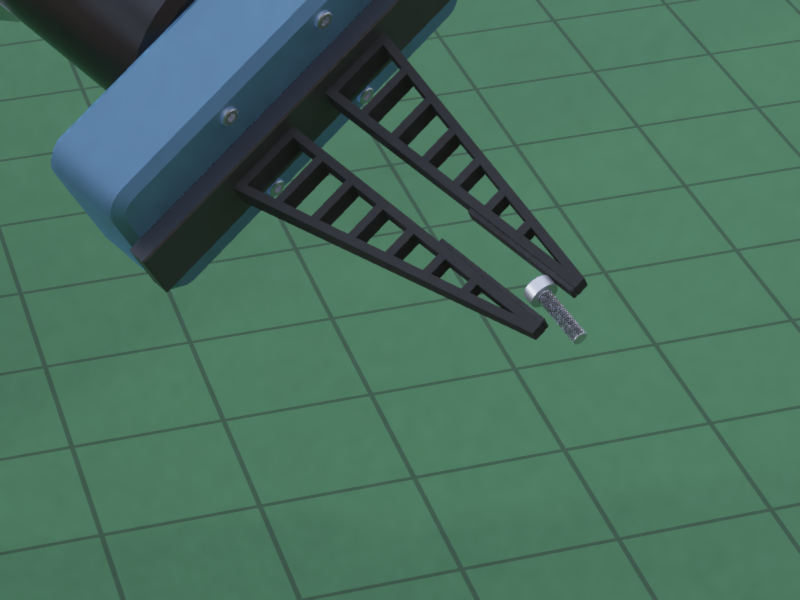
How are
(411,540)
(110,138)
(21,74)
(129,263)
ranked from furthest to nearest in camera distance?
1. (21,74)
2. (129,263)
3. (411,540)
4. (110,138)

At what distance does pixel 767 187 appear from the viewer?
1.039 m

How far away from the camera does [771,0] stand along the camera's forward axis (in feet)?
3.877

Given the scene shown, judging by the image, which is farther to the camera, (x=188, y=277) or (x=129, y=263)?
(x=129, y=263)

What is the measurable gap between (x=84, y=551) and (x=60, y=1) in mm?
215

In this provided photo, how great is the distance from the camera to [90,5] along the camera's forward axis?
69.3cm

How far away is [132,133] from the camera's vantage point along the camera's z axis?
2.193 feet

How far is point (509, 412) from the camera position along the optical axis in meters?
0.911

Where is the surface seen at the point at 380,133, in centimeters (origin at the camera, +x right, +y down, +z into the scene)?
(-0.5, -4.1, 67.6)

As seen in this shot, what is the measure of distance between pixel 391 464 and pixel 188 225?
0.747 feet

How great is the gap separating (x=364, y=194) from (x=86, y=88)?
0.471 metres

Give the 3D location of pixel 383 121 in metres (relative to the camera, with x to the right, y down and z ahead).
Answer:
(-0.007, -0.072, 1.092)

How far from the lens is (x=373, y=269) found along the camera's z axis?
993 mm

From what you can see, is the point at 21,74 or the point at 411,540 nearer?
the point at 411,540

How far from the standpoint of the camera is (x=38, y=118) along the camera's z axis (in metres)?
1.099

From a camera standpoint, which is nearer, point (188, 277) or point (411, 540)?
point (188, 277)

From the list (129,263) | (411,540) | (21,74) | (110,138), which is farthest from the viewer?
(21,74)

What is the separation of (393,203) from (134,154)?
37.4 cm

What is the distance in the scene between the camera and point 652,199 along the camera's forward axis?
1033 mm

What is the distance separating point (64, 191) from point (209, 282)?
9.2 centimetres

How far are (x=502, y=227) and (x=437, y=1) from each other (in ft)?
0.242

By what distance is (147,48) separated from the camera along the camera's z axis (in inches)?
26.94

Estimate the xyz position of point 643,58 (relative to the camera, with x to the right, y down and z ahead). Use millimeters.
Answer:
(102, -101, 1136)
